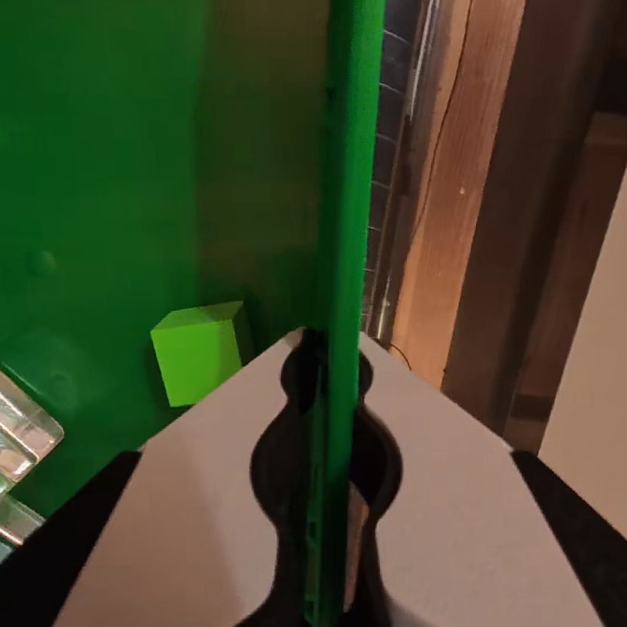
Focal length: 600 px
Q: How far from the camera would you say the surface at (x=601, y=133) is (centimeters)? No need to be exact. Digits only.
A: 24
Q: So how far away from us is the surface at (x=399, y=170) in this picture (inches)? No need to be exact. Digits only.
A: 9
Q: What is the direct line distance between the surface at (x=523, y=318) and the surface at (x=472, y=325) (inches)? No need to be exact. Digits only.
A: 1
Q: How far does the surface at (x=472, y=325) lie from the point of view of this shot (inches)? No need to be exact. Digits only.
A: 10
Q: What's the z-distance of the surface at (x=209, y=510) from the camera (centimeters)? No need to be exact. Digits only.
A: 8
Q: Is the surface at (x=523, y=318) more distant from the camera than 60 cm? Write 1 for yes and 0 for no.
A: 0
